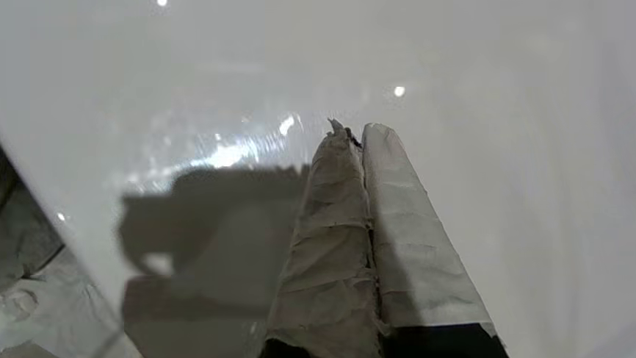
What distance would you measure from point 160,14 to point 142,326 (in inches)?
5.34

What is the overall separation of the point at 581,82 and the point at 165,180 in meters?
0.219

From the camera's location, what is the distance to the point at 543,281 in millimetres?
249

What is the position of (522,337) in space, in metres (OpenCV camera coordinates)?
(0.104, 0.081, 0.246)

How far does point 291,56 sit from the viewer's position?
0.725 feet

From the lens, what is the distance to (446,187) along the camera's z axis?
0.237m

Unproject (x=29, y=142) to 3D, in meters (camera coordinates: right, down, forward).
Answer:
(-0.121, -0.015, 0.197)

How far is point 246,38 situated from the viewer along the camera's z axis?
217mm

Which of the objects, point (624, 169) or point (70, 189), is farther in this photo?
point (624, 169)

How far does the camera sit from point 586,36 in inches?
10.10

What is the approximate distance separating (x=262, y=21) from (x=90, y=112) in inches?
3.37

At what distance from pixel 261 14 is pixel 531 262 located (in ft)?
0.600

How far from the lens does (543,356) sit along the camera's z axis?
0.249 meters

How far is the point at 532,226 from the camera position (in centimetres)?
24.7

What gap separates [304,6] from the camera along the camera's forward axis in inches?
8.77

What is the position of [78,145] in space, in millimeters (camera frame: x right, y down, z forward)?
(-102, -14, 201)

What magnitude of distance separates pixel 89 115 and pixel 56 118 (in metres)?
0.013

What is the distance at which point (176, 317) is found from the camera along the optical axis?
20.4 centimetres

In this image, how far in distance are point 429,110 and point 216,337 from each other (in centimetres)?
14.5
